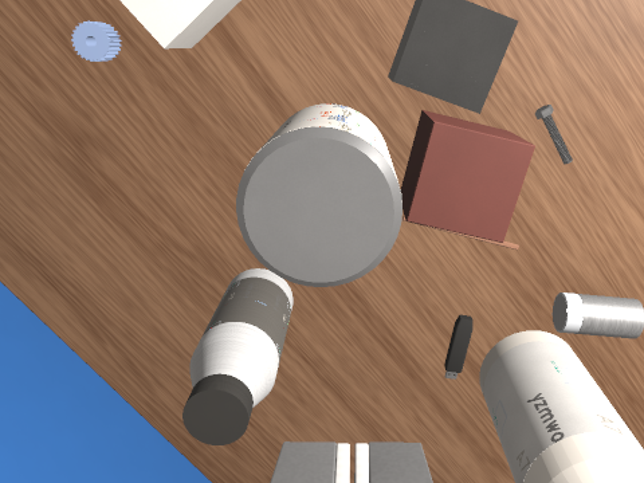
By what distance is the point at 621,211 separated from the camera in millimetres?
357

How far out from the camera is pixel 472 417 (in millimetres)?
412

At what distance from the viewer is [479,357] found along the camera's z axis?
396 millimetres

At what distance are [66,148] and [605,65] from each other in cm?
32.8

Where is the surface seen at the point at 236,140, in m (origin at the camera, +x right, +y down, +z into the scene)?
(-0.052, -0.062, 0.356)

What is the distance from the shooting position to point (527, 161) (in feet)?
0.971

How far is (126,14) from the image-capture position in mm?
336

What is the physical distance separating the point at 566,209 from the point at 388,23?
0.161 m

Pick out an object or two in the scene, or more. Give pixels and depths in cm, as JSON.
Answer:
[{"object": "can", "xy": [321, 197], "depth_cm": 25.2}, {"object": "bottle", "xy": [238, 357], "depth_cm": 28.7}, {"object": "block", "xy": [464, 176], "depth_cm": 30.0}, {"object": "bolt", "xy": [554, 132], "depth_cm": 33.7}]

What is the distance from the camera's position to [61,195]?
1.226 ft

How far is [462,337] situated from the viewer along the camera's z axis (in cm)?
38.2

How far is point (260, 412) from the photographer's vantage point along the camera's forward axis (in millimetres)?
419

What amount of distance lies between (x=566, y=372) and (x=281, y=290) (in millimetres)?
180

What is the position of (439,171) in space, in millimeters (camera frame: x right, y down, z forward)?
(62, -37, 300)
